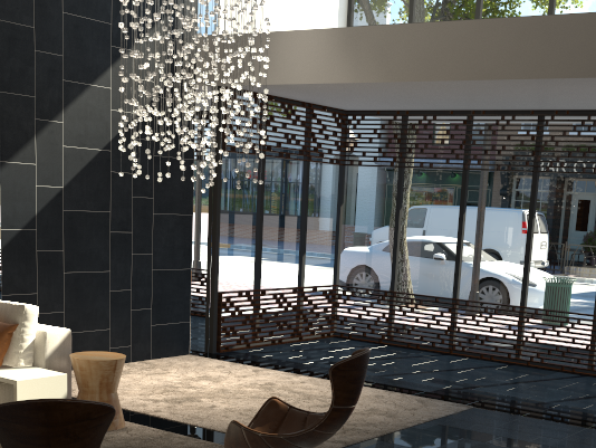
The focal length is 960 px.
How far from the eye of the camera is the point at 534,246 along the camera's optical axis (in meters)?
10.8

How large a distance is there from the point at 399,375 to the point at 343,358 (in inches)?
43.9

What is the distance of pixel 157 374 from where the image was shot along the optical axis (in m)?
9.06

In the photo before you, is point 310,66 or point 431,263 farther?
point 431,263

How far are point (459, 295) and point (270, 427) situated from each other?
6148 mm

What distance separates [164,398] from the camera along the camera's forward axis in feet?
26.2

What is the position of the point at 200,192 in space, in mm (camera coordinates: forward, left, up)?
(10384, 1013, 300)

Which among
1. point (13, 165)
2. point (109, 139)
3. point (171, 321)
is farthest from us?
point (171, 321)

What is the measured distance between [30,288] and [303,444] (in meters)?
4.37

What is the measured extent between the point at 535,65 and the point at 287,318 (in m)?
4.62

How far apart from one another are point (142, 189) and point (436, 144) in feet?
11.9

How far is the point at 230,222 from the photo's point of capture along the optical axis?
35.3 feet

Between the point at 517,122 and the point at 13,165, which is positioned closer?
the point at 13,165

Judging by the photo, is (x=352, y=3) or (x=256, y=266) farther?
(x=352, y=3)

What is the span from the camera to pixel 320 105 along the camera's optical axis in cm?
1180

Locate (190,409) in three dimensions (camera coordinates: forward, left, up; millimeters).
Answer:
(7623, 866, -1471)

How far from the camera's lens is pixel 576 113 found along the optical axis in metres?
10.5

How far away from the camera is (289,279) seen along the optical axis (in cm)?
1166

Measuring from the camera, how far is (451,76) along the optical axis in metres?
8.84

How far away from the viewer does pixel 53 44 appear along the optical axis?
886 cm

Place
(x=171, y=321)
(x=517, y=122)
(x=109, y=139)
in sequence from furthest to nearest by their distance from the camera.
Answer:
(x=517, y=122)
(x=171, y=321)
(x=109, y=139)

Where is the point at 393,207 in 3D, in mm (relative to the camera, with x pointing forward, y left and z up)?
(11895, -1162, 189)

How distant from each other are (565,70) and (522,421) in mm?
2906
